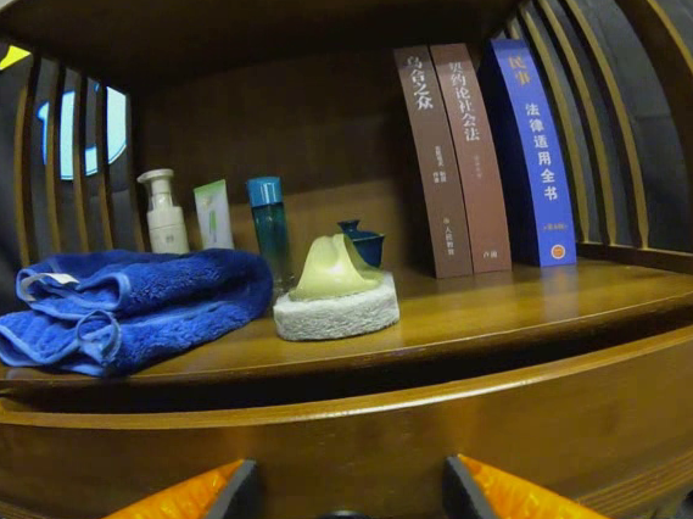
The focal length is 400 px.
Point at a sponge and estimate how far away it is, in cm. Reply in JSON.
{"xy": [358, 313], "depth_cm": 20.9}
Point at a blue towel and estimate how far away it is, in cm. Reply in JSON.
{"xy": [130, 307], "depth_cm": 20.8}
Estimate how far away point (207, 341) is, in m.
0.243
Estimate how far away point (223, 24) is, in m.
0.330
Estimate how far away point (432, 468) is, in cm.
13.2
